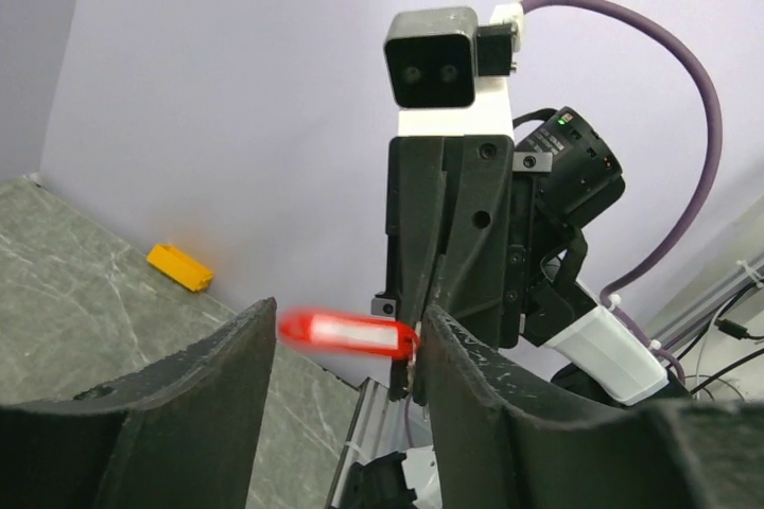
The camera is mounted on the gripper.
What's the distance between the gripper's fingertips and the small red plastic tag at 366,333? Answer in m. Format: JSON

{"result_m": 0.01}

